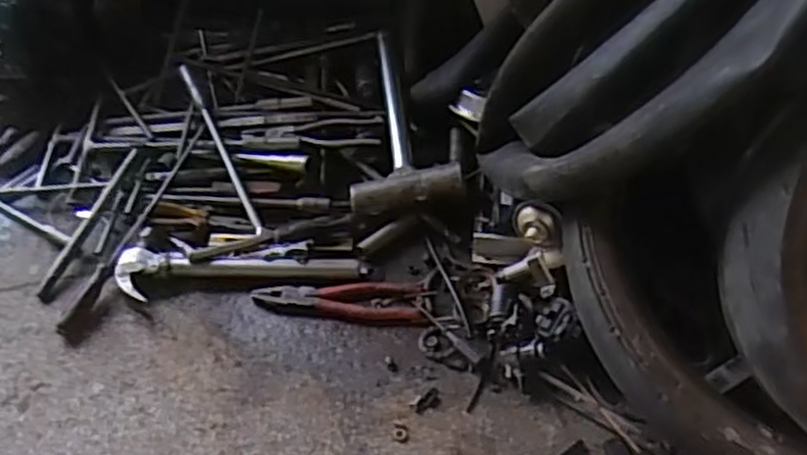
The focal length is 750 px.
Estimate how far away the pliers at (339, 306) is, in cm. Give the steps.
Edge pixels: (252, 300), (412, 303)
Real span across the view ≈ 18.7 cm
Span in the image = √((412 − 252)² + (303 − 300)²) = 160 px
Depth = focal length × real span / span in the image = 750 × 18.7 / 160 = 87.7 cm
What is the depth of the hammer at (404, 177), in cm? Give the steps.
Edge pixels: (388, 34), (357, 215)
Real span across the view ≈ 25.4 cm
Span in the image = √((388 − 357)² + (215 − 34)²) = 184 px
Depth = focal length × real span / span in the image = 750 × 25.4 / 184 = 103.5 cm
